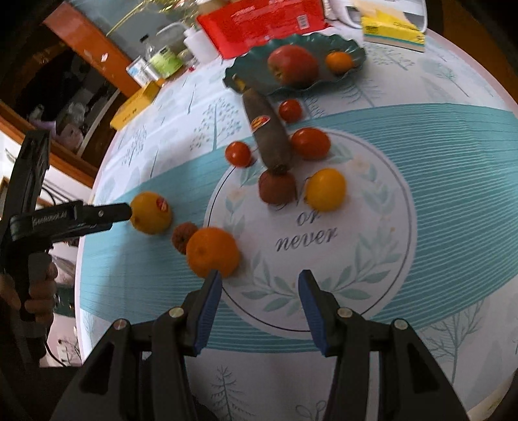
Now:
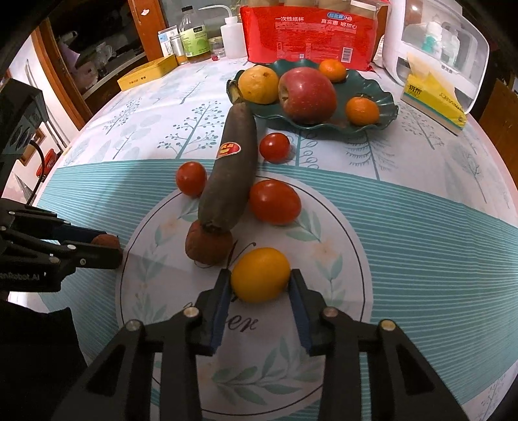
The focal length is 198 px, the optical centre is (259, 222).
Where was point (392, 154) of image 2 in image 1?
[376, 85]
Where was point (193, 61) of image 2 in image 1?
[172, 79]
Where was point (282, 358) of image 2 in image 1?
[366, 249]
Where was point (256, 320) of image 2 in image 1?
[335, 228]
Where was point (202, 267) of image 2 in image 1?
[278, 209]
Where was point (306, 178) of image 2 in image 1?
[322, 124]
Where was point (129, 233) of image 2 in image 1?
[202, 216]
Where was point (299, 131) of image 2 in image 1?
[301, 94]
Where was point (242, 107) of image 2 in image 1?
[252, 91]
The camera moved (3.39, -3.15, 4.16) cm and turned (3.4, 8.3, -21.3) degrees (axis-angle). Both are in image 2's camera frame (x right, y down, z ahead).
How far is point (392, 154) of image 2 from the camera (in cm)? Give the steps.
Same point in image 1: (376, 85)
Lens distortion: too large to triangulate
Estimated depth ~ 17.5 cm
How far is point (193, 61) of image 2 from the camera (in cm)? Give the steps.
Same point in image 1: (172, 79)
Lens distortion: too large to triangulate
Estimated depth ~ 40.3 cm
